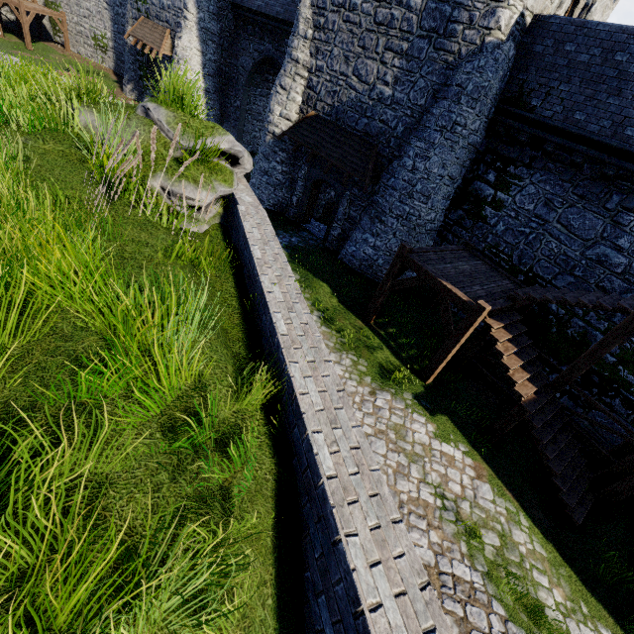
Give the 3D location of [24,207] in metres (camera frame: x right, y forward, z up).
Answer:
(-2.84, 3.07, 1.06)

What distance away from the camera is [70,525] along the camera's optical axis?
65.8 inches

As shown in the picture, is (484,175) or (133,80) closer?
(484,175)

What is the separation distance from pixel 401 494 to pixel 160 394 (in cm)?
651

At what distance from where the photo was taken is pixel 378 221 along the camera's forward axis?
45.3ft

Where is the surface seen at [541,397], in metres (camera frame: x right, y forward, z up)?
(6.12, 8.65, -2.20)

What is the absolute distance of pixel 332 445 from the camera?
8.40 ft

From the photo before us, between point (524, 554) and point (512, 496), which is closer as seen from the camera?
point (524, 554)

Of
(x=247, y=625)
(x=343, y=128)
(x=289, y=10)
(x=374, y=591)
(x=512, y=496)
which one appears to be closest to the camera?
(x=374, y=591)

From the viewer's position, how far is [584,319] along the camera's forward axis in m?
11.0

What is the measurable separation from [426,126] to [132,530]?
14002 millimetres

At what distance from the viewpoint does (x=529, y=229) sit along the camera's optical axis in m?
11.9

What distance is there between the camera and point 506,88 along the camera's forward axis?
446 inches

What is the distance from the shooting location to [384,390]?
31.0 ft

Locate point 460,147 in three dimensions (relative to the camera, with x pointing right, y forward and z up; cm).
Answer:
(524, 1161, 622)

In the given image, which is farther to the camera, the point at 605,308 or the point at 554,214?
the point at 554,214

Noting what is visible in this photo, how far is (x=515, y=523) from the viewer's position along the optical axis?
24.2 ft

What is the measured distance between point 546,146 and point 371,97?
6.92 m

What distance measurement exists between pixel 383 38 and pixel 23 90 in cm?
1242

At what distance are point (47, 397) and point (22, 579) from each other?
41.8 inches

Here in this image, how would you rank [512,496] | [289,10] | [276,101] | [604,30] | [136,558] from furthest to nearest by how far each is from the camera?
[289,10]
[276,101]
[604,30]
[512,496]
[136,558]

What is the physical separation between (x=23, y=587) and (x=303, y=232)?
1699 cm

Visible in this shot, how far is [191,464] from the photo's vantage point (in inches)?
92.0
